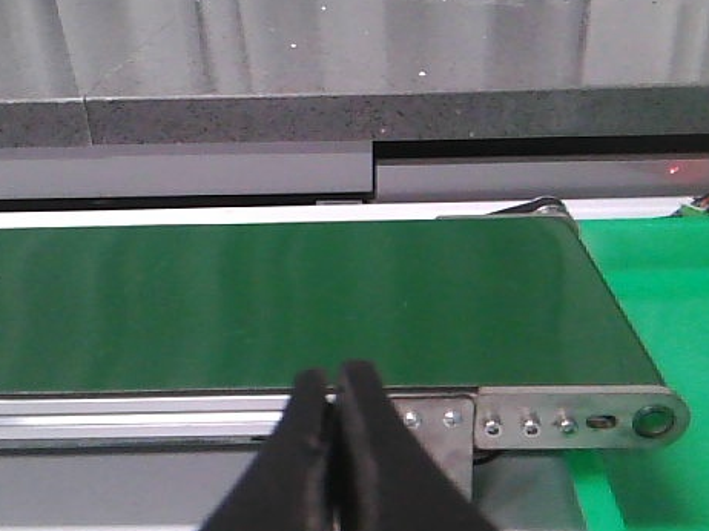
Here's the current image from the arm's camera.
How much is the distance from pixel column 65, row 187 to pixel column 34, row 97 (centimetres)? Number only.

7.8

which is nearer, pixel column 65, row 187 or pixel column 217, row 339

pixel column 217, row 339

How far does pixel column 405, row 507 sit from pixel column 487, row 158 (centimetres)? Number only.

53.5

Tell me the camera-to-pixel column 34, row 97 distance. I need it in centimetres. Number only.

56.2

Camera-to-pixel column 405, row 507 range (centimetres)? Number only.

7.7

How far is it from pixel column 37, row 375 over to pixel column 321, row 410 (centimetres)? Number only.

25.3

